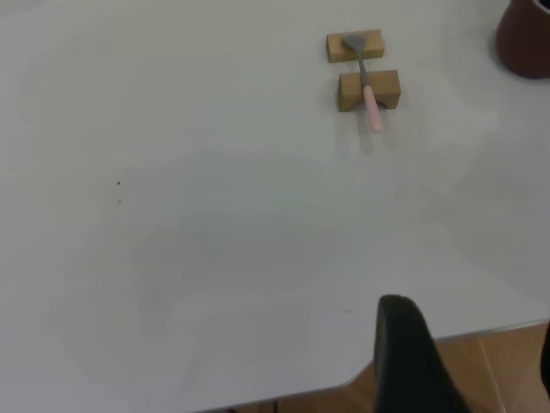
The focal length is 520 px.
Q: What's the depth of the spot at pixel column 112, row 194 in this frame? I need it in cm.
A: 54 cm, roughly.
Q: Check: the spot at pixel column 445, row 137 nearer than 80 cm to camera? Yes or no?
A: yes
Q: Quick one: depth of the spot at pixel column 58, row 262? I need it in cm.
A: It's 51 cm away.
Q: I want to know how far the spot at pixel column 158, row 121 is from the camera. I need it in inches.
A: It's about 23 in away.
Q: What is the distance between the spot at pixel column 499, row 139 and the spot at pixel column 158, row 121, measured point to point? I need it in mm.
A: 361 mm
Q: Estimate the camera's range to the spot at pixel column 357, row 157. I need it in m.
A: I'd say 0.55 m.
